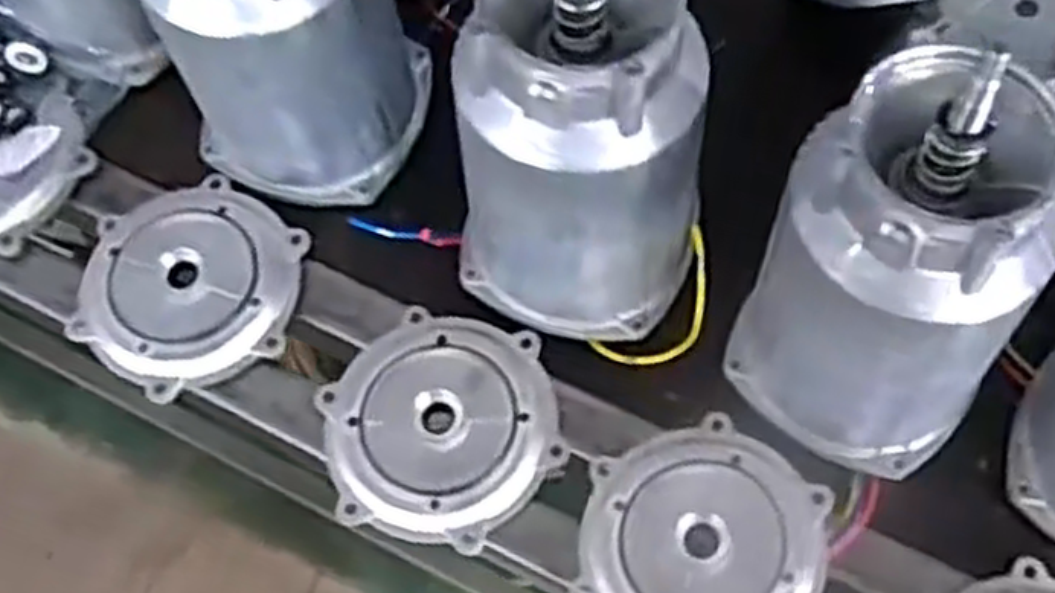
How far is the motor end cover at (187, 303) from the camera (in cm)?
65.4
